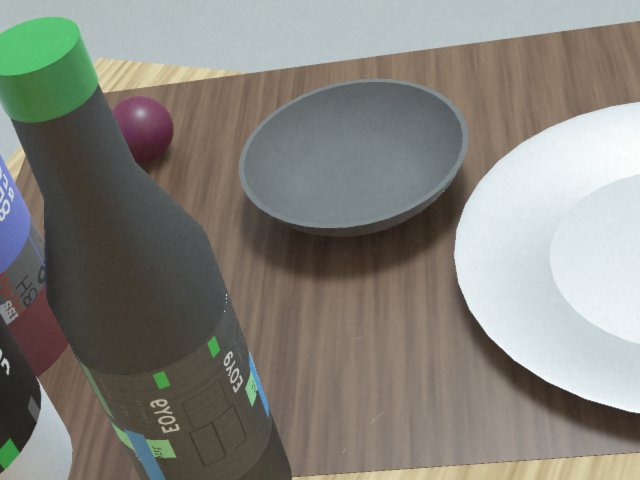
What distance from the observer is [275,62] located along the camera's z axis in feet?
7.072

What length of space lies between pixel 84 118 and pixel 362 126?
0.316 m

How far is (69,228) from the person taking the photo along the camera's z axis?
1.137ft

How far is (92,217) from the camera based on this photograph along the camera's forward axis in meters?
0.344

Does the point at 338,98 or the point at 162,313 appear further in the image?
the point at 338,98

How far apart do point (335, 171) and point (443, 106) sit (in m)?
0.070

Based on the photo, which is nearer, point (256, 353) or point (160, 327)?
point (160, 327)

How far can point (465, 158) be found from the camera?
1.980 feet

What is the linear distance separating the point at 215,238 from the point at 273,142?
0.214 ft

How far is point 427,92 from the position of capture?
0.603 metres

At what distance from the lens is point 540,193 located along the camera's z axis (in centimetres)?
55.6

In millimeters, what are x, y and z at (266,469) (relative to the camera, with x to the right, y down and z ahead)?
(-22, 93, 439)

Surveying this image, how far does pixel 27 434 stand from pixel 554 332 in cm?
23.5

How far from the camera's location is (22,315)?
52.2cm

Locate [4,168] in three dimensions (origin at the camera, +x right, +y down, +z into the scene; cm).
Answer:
(-14.8, -3.3, 50.7)

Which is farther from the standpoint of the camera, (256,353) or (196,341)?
(256,353)

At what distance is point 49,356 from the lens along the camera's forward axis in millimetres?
545
